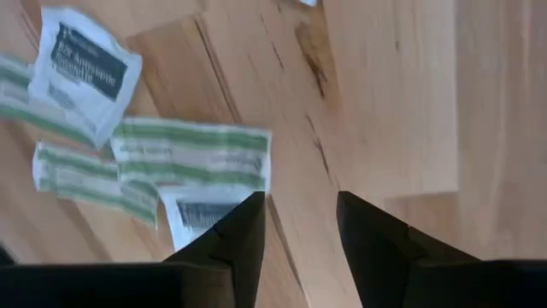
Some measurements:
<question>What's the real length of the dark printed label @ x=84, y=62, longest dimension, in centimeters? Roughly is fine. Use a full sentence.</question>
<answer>The actual length of the dark printed label @ x=84, y=62 is close to 4 centimeters.</answer>
